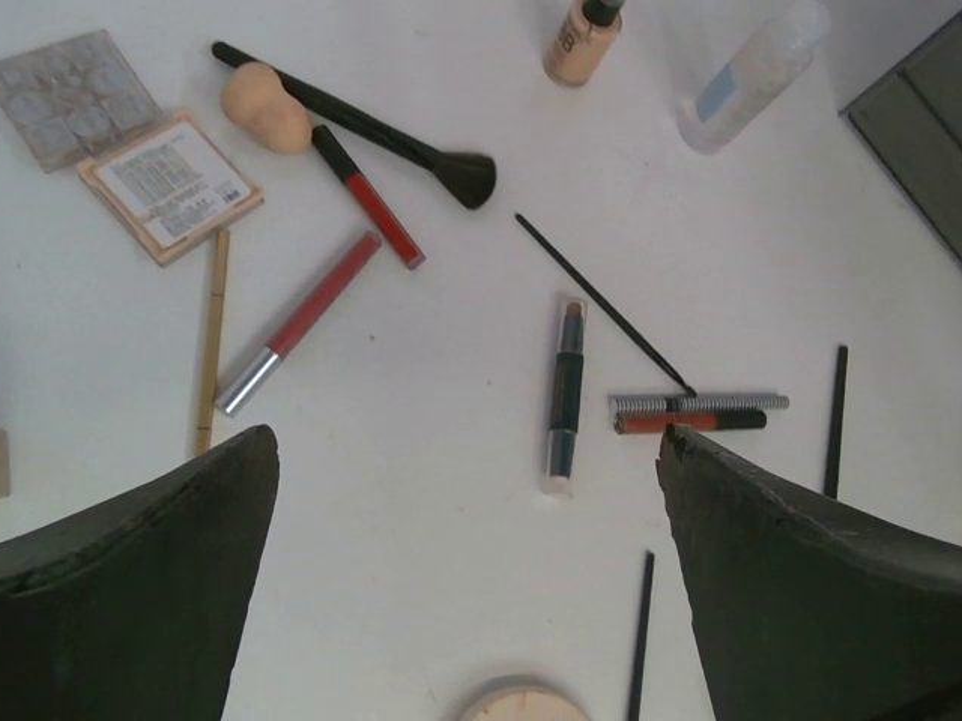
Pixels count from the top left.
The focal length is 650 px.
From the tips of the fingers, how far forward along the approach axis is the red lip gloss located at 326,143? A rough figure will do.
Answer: It's 11in.
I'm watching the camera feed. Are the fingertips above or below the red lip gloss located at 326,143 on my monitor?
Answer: In the image, the fingertips are below the red lip gloss located at 326,143.
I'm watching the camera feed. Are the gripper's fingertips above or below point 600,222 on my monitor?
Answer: The gripper's fingertips appear below point 600,222 in the image.
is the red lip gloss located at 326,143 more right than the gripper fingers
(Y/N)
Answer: N
